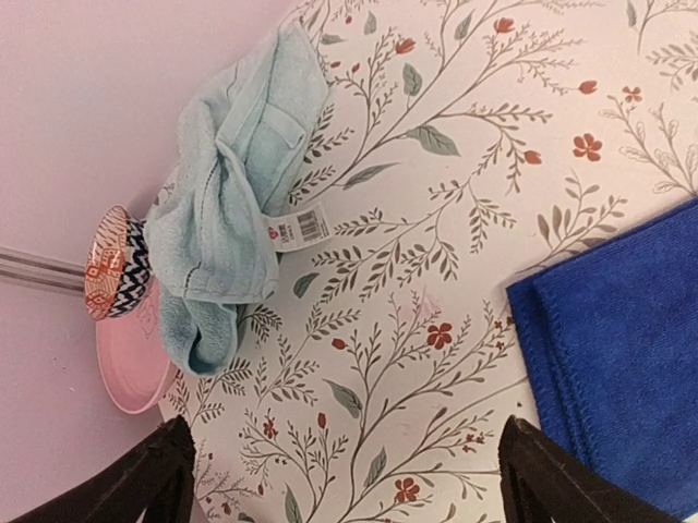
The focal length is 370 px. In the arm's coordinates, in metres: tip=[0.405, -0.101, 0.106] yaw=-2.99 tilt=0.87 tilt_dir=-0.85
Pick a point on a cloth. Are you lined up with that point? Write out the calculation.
Cloth: pixel (245, 130)
Going straight down, the gripper lands at: (455, 399)
Error right in the image ≈ -0.147 m
Error up in the image ≈ 0.196 m
Image right, in the arm's axes = (cos(yaw), sin(yaw)) = (cos(-2.99), sin(-2.99)) = (-0.989, -0.151)
Image up, in the arm's axes = (-sin(yaw), cos(yaw)) = (0.151, -0.989)
Move = error right × image right + error up × image up = -0.147 × (-0.989, -0.151) + 0.196 × (0.151, -0.989) = (0.175, -0.172) m
Target = tip + move = (0.405, -0.101) + (0.175, -0.172) = (0.580, -0.273) m
Distance to move = √(0.175² + (-0.172)²) = 0.245 m
Lined up (within 0.02 m)? 0.245 ≥ 0.02, so no
